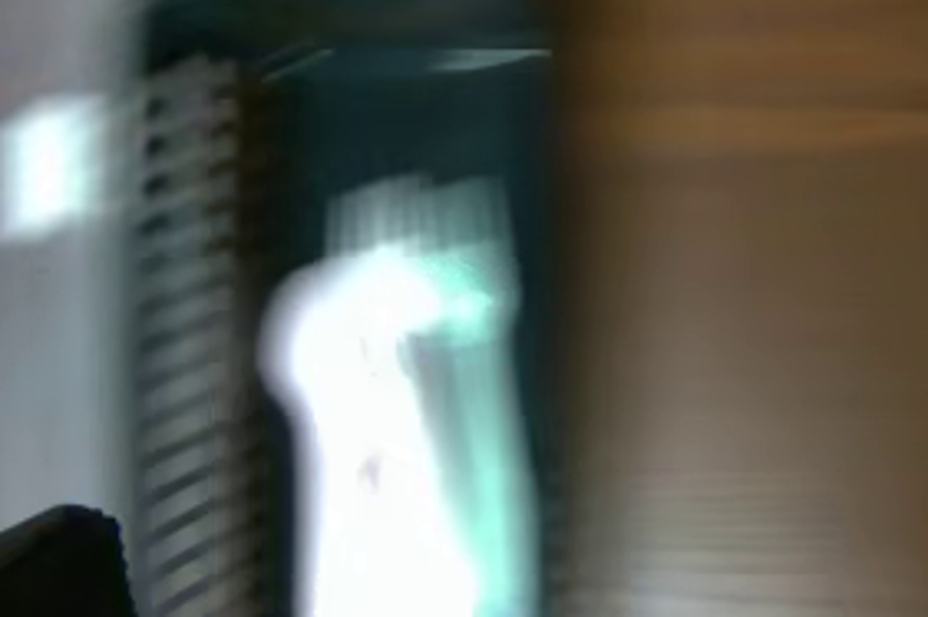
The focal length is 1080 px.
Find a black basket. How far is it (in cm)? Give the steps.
Position in the image: (341, 57)
Edges: (133, 372), (549, 372)
Size in pixels = 549 - 133 = 416 px
Real size ≈ 13.7 cm
Distance = focal length * real size / size in pixels = 1080 * 13.7 / 416 = 35.6 cm
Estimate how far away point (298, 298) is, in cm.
39.1
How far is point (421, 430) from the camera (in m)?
0.387
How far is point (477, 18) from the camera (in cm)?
37.1
